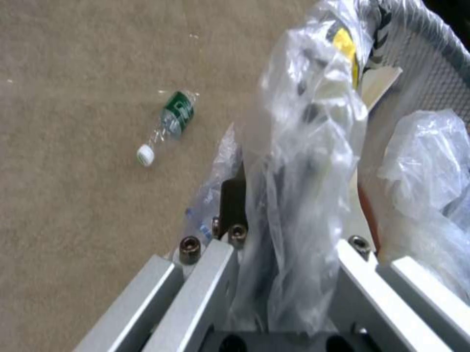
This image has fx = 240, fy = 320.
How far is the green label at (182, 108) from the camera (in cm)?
51.4
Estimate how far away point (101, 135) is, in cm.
47.5
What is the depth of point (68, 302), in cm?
36.9
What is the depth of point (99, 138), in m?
0.471
